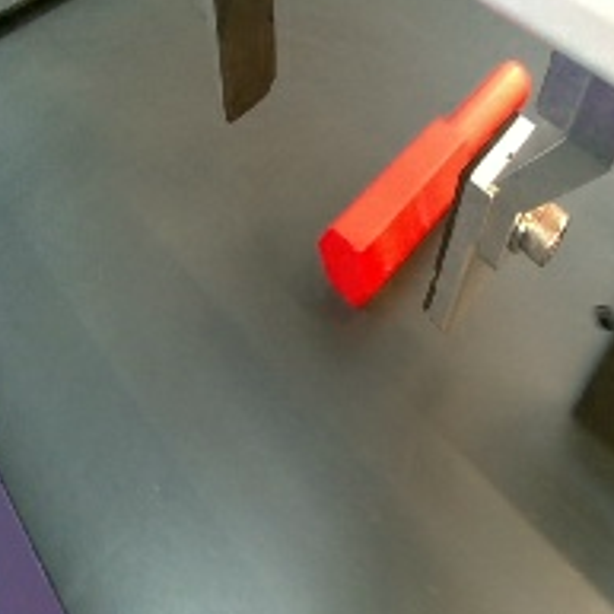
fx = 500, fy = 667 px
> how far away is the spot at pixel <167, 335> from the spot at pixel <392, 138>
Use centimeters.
10.5 cm
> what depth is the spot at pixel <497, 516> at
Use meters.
0.128 m
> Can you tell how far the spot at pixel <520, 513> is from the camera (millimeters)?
128 mm
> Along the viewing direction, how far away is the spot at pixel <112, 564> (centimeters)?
12.4 cm
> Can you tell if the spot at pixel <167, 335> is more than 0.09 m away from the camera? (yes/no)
yes
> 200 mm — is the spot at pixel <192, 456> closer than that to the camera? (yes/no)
yes
